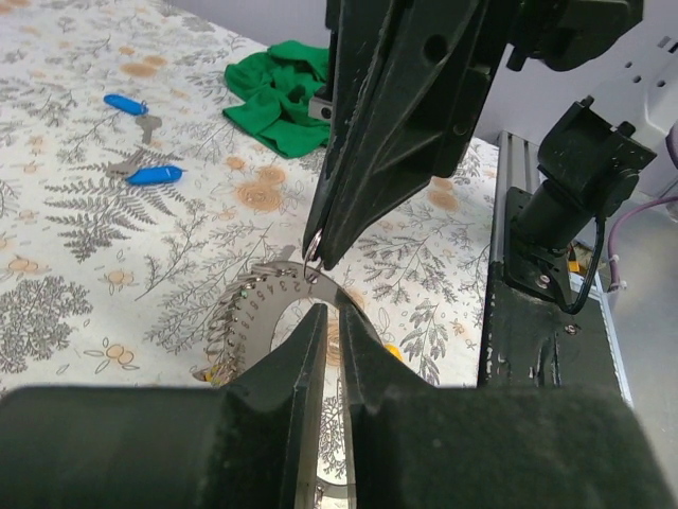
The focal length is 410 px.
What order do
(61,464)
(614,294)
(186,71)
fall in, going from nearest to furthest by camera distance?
1. (61,464)
2. (614,294)
3. (186,71)

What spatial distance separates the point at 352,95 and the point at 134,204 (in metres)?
0.27

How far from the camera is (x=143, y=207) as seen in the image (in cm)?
34.1

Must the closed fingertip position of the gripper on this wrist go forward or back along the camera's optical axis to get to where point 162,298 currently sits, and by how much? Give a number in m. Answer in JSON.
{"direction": "forward", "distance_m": 0.135}

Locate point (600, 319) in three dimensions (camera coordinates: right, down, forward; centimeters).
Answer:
(25.6, 5.9, 40.4)

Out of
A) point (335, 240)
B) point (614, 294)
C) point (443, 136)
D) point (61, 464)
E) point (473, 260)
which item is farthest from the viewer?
point (614, 294)

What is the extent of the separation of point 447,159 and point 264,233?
0.21m

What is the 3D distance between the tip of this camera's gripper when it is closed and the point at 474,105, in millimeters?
101

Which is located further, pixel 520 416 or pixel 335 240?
pixel 335 240

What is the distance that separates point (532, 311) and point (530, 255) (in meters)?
0.07

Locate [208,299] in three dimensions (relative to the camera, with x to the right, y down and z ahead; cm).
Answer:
(-9.6, 2.8, 29.5)

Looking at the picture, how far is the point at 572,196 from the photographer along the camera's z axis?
0.40 meters

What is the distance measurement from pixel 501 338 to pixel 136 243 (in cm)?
30.6

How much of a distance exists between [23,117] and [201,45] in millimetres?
311

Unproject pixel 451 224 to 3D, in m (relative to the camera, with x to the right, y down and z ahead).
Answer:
(0.122, -0.039, 0.458)

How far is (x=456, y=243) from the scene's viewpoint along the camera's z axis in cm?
43.5

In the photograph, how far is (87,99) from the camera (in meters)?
0.43

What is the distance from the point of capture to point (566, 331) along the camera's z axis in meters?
0.38

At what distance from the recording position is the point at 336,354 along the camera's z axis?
29.3 cm

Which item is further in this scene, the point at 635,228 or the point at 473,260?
the point at 635,228

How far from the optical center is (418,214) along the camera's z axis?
45.3 centimetres

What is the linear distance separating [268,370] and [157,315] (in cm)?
21.7

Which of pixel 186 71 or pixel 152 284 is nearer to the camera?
pixel 152 284

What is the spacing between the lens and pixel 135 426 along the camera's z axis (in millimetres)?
32

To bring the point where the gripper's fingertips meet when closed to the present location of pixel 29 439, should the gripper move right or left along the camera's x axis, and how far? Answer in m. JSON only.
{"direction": "left", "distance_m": 0.020}

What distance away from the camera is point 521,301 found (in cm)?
39.4

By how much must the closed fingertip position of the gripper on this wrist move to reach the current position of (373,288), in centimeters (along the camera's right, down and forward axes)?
(3.1, 0.6, 20.2)
